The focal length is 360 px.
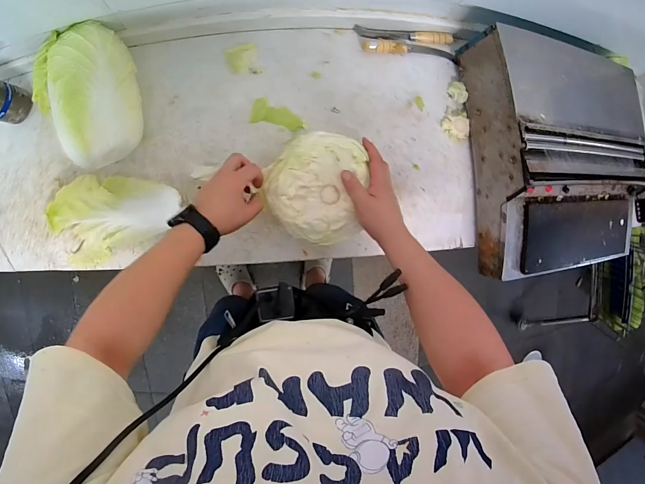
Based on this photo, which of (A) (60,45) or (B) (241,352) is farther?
(A) (60,45)

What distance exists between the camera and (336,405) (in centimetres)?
27.9

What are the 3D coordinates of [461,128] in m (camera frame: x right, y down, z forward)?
(0.277, -0.211, 0.646)

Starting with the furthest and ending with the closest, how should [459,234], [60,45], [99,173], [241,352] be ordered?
[459,234] > [99,173] > [60,45] > [241,352]

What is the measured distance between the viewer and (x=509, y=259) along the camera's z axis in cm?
59.6

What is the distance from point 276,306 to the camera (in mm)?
489

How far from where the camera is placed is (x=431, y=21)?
58.4 cm

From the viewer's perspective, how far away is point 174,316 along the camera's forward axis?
1.43 metres

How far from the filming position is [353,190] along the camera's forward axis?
0.52 m

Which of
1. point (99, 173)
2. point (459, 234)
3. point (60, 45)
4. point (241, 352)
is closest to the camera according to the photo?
point (241, 352)

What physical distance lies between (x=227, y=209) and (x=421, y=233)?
1.193 ft

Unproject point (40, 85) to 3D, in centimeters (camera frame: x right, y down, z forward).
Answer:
(-44.7, -26.1, 41.8)

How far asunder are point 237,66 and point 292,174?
0.24 m

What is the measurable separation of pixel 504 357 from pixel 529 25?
657 mm

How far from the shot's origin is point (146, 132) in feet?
1.84

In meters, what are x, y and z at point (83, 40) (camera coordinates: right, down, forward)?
(-0.355, -0.321, 0.410)

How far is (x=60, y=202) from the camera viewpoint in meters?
0.52

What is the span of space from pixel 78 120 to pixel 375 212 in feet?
1.50

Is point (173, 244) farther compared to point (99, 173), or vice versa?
point (99, 173)

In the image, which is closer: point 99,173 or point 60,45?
point 60,45

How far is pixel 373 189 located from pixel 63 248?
574 millimetres

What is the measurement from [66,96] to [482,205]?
0.74 meters

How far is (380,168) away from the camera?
0.53m
